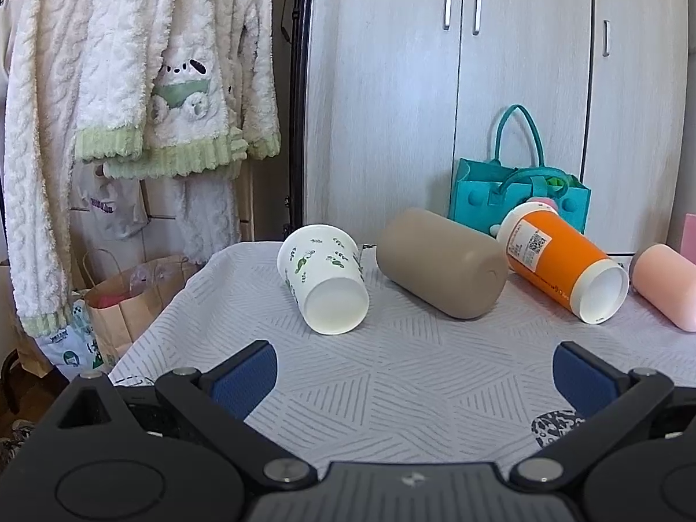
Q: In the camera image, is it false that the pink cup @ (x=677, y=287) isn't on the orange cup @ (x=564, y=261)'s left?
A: no
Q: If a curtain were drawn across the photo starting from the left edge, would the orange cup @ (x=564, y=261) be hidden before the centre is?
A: no
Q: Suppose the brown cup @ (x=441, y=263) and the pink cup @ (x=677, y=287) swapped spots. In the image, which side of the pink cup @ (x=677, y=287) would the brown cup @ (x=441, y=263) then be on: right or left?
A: right
